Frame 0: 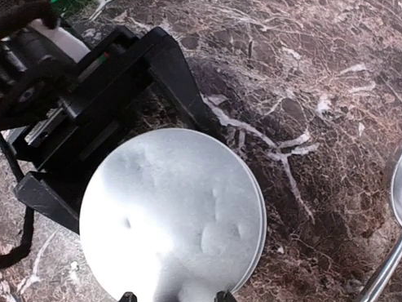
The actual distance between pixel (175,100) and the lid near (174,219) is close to 6 cm.
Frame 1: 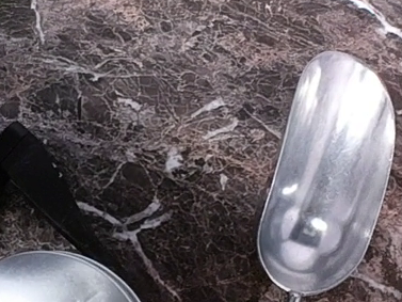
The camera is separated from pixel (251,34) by 25 cm.
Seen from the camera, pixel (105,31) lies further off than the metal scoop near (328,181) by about 8 cm.
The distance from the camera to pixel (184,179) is 21 cm.
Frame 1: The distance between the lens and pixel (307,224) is 18 cm.
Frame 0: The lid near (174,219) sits 11 cm from the camera.
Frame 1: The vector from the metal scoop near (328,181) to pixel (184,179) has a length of 8 cm.
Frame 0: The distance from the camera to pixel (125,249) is 11 cm.
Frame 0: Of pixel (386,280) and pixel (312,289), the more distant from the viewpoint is pixel (312,289).
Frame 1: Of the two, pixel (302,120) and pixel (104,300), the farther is pixel (302,120).
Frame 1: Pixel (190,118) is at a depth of 22 cm.
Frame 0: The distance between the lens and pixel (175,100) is 14 cm.
